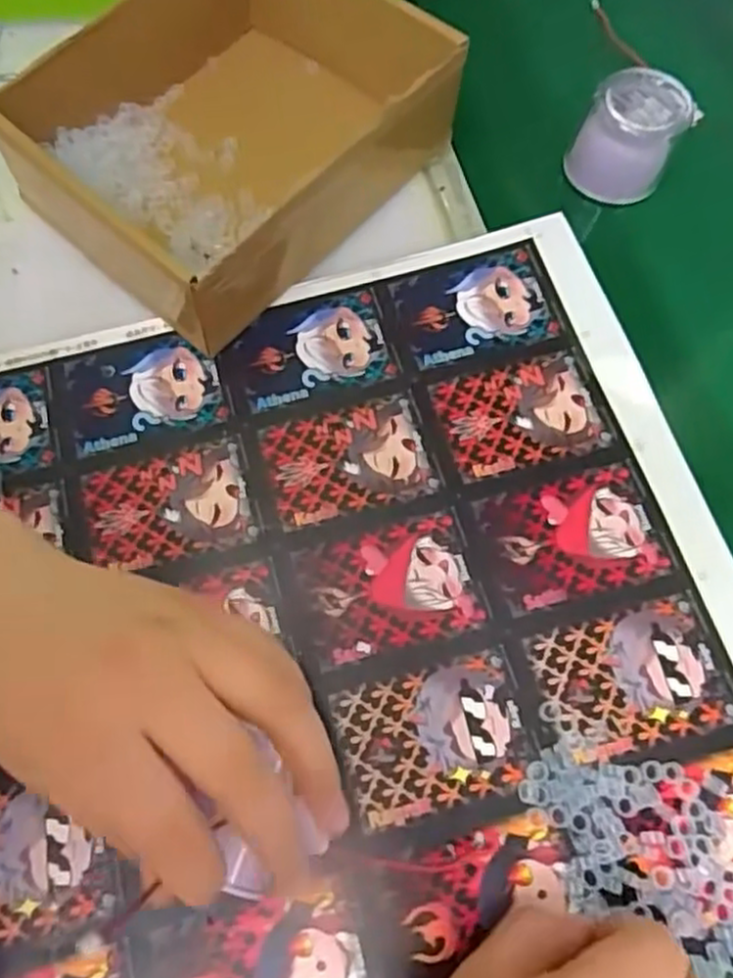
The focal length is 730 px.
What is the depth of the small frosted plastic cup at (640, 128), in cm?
45.2
